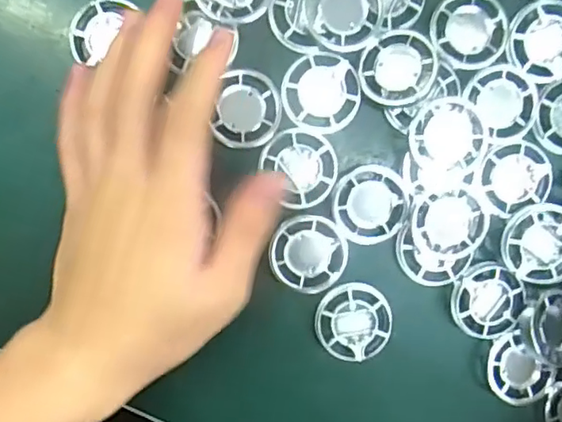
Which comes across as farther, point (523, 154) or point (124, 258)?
point (523, 154)

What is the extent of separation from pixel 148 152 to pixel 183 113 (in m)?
0.022

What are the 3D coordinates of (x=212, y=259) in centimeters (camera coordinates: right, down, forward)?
(-3.0, 2.1, 26.4)

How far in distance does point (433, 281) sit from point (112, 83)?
18.3 cm

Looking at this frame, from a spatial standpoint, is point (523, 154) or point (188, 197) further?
point (523, 154)

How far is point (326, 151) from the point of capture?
0.985 ft

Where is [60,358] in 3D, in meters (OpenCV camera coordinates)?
(-0.094, 0.063, 0.257)

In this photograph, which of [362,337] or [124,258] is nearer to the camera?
[124,258]

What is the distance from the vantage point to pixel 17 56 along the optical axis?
30.2 cm

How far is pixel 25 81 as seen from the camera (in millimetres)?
305

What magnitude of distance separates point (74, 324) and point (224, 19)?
15.6 cm

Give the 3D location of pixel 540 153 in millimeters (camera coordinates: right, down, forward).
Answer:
(131, -29, 305)

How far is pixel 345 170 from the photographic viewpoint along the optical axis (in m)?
0.302

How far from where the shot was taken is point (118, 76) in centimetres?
26.1

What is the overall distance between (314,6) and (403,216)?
0.111 meters

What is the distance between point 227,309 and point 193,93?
0.317ft

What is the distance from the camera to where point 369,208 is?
0.303 metres

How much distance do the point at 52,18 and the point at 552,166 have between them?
0.865 ft

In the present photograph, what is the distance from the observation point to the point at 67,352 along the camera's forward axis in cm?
25.6

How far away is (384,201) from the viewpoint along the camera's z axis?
0.993ft

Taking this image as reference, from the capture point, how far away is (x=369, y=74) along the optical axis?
0.299 m
